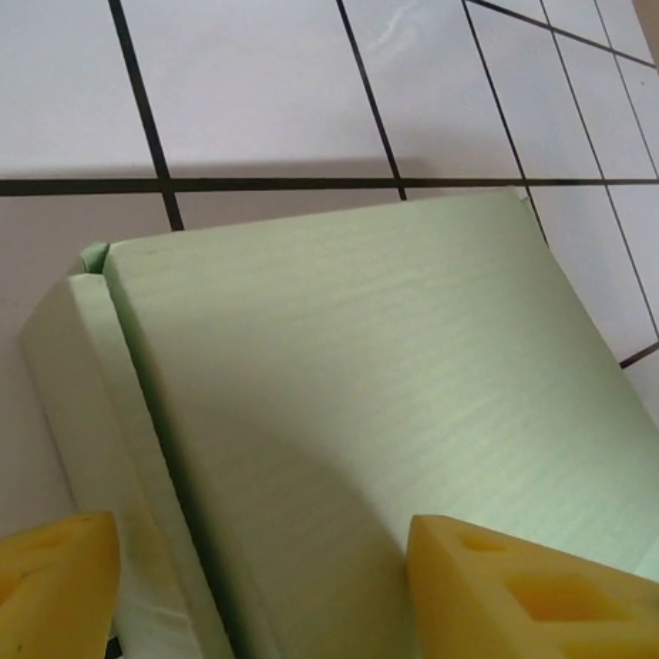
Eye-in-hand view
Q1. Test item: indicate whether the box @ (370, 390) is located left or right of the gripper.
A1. right

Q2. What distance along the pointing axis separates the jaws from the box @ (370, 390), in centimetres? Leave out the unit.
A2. 2.4

